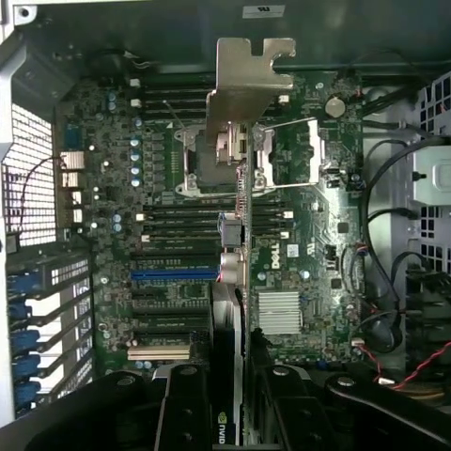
spatial distance the small silver heatsink seen at (276, 310) to the silver end bracket seen at (252, 80) (millimetres): 304
the small silver heatsink camera depth (millimetres): 382
the small silver heatsink grip opening (millimetres): 43
